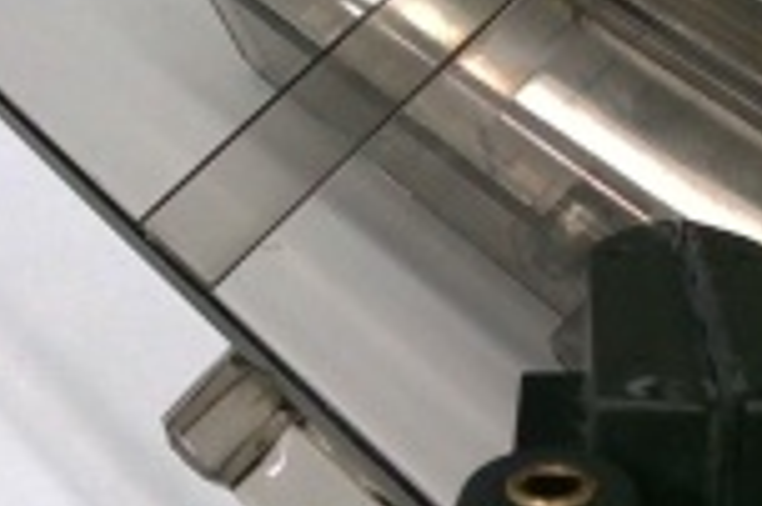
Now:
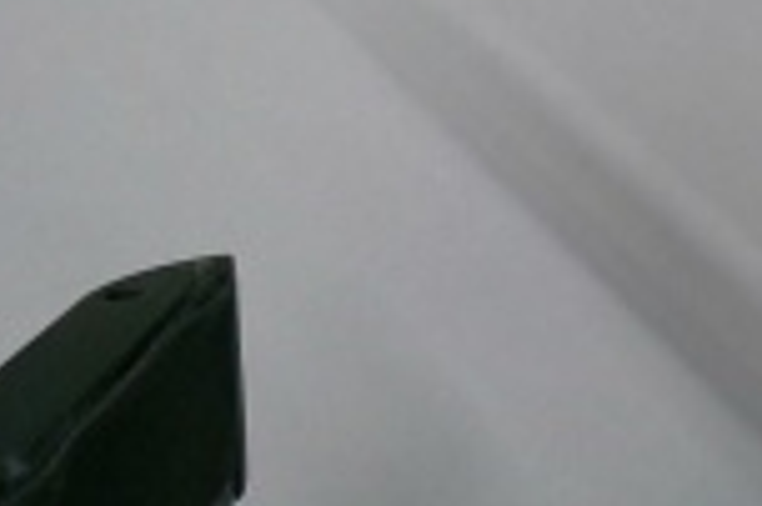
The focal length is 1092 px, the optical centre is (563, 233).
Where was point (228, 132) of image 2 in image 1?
out of view
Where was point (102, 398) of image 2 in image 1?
on the gripper
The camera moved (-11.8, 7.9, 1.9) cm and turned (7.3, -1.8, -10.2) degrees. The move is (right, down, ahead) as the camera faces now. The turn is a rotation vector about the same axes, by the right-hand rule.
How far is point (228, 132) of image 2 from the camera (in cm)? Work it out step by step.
In image 1: out of view, so can't triangulate
Depth by eye ≈ 17.5 cm
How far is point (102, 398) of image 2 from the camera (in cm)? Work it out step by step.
In image 1: it moves with the camera, so can't triangulate
Depth by eye ≈ 7.0 cm
